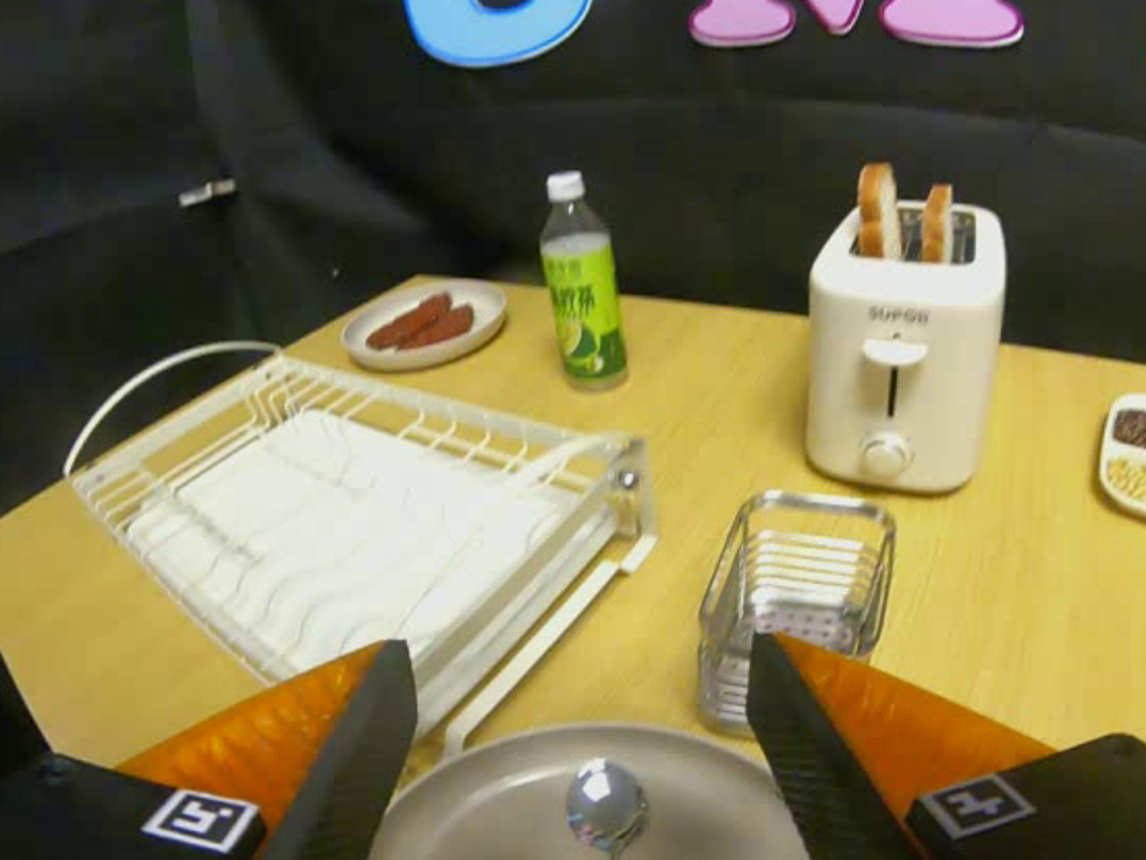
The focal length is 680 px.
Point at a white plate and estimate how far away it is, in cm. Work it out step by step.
Position in the image: (478, 296)
Edges: (345, 344), (505, 307)
Size in pixels = sqrt((505 - 345)^2 + (344 - 307)^2) = 164 px
True size ≈ 19.2 cm
Depth = focal length * true size / size in pixels = 680 * 19.2 / 164 = 79.6 cm
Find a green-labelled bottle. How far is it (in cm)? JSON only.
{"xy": [571, 237], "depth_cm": 52.8}
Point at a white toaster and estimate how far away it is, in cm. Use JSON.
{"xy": [904, 316], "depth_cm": 35.5}
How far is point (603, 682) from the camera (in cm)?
32.4
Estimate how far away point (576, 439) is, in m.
0.400
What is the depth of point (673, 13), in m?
0.615
